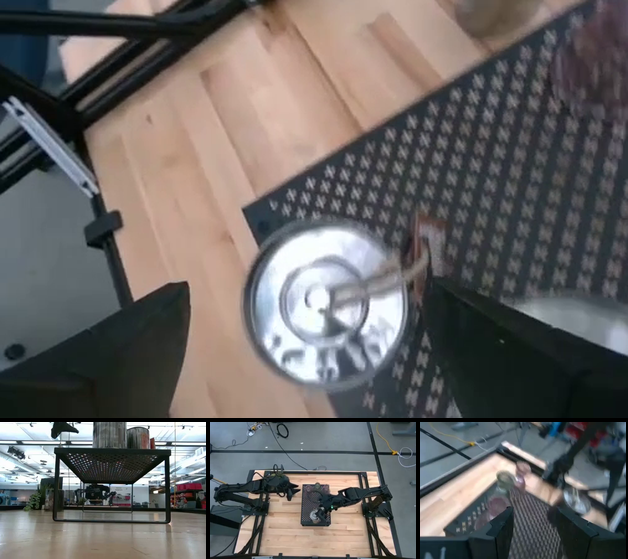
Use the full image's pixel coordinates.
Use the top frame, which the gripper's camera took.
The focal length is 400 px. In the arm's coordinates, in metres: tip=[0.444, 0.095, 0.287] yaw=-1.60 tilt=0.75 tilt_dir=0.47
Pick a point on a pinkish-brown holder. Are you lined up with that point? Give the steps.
Pinkish-brown holder: at (623, 56)
Spot straight below the gripper: (365, 312)
Error right in the picture: about 0.133 m
Error up in the picture: about 0.134 m
Picture right, in the arm's axes = (cos(yaw), sin(yaw)) = (cos(-1.60), sin(-1.60)) = (-0.029, -1.000)
Picture up, in the arm's axes = (-sin(yaw), cos(yaw)) = (1.000, -0.029)
Move = error right * picture right + error up * picture up = 0.133 * (-0.029, -1.000) + 0.134 * (1.000, -0.029) = (0.130, -0.137) m
New position = tip + move = (0.444, 0.095) + (0.130, -0.137) = (0.574, -0.042) m
Distance to move = sqrt(0.130^2 + (-0.137)^2) = 0.189 m
Lined up (within 0.02 m)? 0.189 >= 0.02, so no
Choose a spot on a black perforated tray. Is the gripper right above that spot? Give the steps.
Black perforated tray: at (499, 197)
Spot straight below the gripper: (365, 312)
Error right in the picture: about 0.069 m
Error up in the picture: about 0.072 m
Picture right, in the arm's axes = (cos(yaw), sin(yaw)) = (cos(-1.60), sin(-1.60)) = (-0.029, -1.000)
Picture up, in the arm's axes = (-sin(yaw), cos(yaw)) = (1.000, -0.029)
Move = error right * picture right + error up * picture up = 0.069 * (-0.029, -1.000) + 0.072 * (1.000, -0.029) = (0.070, -0.071) m
New position = tip + move = (0.444, 0.095) + (0.070, -0.071) = (0.514, 0.024) m
Distance to move = sqrt(0.070^2 + (-0.071)^2) = 0.100 m
Lined up (within 0.02 m)? 0.100 >= 0.02, so no
